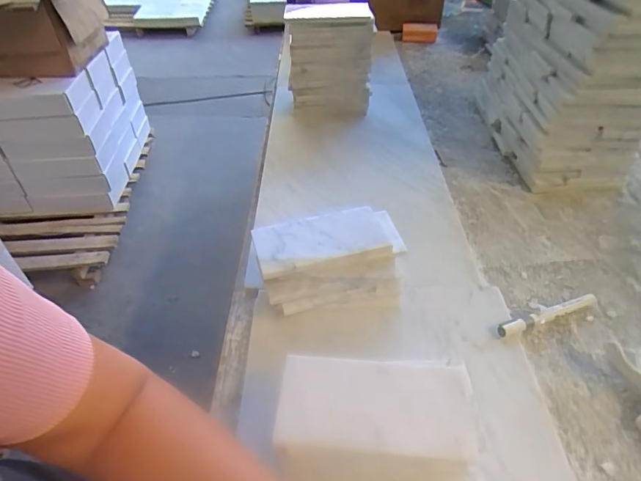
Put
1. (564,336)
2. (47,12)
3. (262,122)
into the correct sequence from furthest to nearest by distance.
(262,122) → (47,12) → (564,336)

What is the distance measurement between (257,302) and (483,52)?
2.897ft

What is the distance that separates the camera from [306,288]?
47.4 centimetres

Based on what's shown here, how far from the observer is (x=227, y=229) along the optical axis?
1565mm

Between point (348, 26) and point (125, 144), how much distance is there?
113.1cm

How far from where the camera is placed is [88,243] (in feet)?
4.644

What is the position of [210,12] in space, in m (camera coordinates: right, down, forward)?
(-0.522, -1.080, 2.032)

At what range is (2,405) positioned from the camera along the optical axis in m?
0.226

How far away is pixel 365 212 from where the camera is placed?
1.704 ft

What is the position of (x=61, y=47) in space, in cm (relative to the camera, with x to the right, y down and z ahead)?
(-70.6, -52.7, 117.3)

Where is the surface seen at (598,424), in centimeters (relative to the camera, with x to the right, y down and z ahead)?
(27.2, 18.0, 42.1)

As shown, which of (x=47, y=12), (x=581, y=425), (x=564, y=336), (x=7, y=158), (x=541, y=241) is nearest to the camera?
(x=581, y=425)

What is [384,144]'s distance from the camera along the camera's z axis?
0.735 metres

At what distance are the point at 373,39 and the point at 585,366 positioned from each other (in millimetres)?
589

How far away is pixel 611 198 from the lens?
2.192ft

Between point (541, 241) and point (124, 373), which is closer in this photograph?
point (124, 373)

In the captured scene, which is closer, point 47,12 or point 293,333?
point 293,333

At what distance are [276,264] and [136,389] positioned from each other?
188 millimetres

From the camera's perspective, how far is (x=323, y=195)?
653 mm

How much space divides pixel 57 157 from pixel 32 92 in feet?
0.653

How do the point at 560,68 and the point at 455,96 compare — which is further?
the point at 455,96

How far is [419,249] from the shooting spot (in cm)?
57.3

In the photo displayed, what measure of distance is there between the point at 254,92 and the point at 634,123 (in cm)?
144.3
